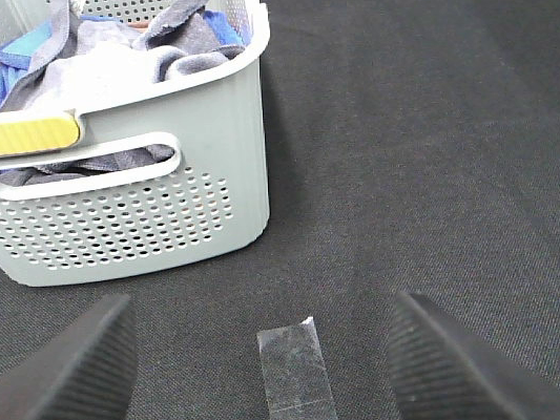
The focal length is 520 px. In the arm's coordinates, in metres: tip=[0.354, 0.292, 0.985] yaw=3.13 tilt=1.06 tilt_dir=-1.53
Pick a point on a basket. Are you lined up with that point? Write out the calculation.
Basket: pixel (138, 229)
Going straight down, the gripper lands: below the picture
Gap right in the picture ~ -0.102 m
Gap up in the picture ~ 0.170 m
Picture right, in the arm's axes = (cos(yaw), sin(yaw)) = (cos(3.13), sin(3.13)) = (-1.000, 0.012)
Picture up, in the arm's axes = (-sin(yaw), cos(yaw)) = (-0.012, -1.000)
Move = gap right * picture right + gap up * picture up = -0.102 * (-1.000, 0.012) + 0.170 * (-0.012, -1.000) = (0.100, -0.171) m
Goal = tip + move = (0.354, 0.292) + (0.100, -0.171) = (0.454, 0.121) m
Distance to move = sqrt(0.100**2 + (-0.171)**2) = 0.198 m
Lined up (within 0.02 m)? 0.198 >= 0.02, so no
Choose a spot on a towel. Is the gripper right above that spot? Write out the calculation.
Towel: pixel (106, 70)
Going straight down, the gripper lands: below the picture
Gap right in the picture ~ -0.135 m
Gap up in the picture ~ 0.299 m
Picture right, in the arm's axes = (cos(yaw), sin(yaw)) = (cos(3.13), sin(3.13)) = (-1.000, 0.012)
Picture up, in the arm's axes = (-sin(yaw), cos(yaw)) = (-0.012, -1.000)
Move = gap right * picture right + gap up * picture up = -0.135 * (-1.000, 0.012) + 0.299 * (-0.012, -1.000) = (0.131, -0.301) m
Goal = tip + move = (0.354, 0.292) + (0.131, -0.301) = (0.485, -0.009) m
Distance to move = sqrt(0.131**2 + (-0.301)**2) = 0.328 m
Lined up (within 0.02 m)? 0.328 >= 0.02, so no
